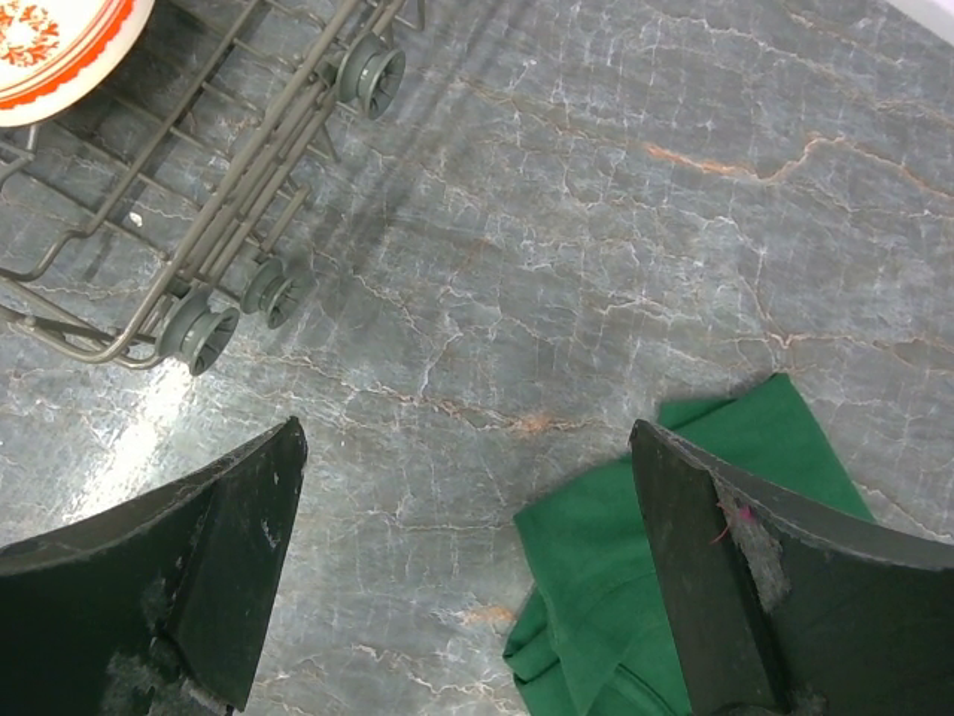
Q: Someone directly in front of the camera, looking back at it, wants to face the plate at (61,45). Should they turn right or left?
A: right
Q: With columns numbered from the right edge, is the column shift that would bring the plate at (61,45) to the centre negative or positive?
A: negative
